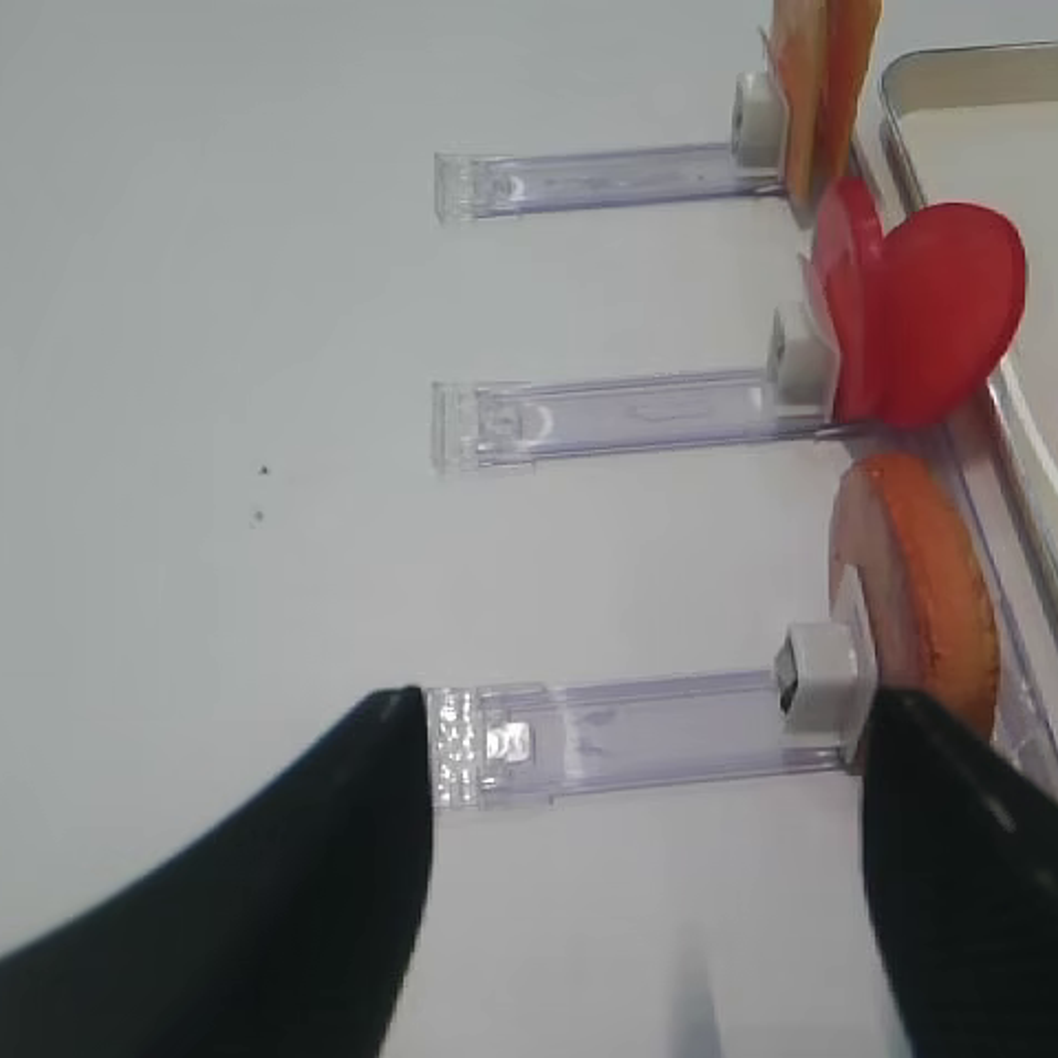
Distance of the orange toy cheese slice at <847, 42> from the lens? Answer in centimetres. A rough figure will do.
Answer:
41 centimetres
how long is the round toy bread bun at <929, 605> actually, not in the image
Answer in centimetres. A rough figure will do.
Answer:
8 centimetres
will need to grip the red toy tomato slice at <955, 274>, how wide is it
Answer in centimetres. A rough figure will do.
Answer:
4 centimetres
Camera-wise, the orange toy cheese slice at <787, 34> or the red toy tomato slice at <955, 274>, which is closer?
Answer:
the red toy tomato slice
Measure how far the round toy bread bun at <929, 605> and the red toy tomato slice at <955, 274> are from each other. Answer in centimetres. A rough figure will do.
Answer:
15 centimetres
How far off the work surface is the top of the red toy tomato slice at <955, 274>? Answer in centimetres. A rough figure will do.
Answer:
7 centimetres
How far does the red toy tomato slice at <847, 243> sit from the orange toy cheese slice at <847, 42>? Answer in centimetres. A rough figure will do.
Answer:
10 centimetres
